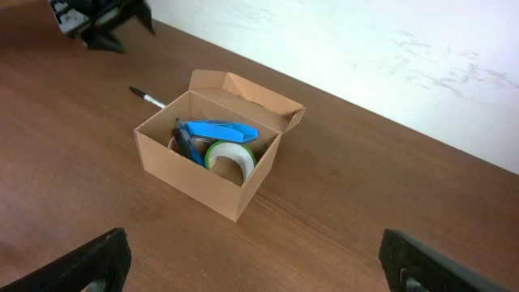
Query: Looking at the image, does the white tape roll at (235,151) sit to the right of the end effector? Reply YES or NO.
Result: NO
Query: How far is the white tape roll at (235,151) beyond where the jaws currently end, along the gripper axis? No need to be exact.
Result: about 34 cm
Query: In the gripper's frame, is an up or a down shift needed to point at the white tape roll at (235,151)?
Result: down
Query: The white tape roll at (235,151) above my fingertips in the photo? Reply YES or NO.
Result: YES
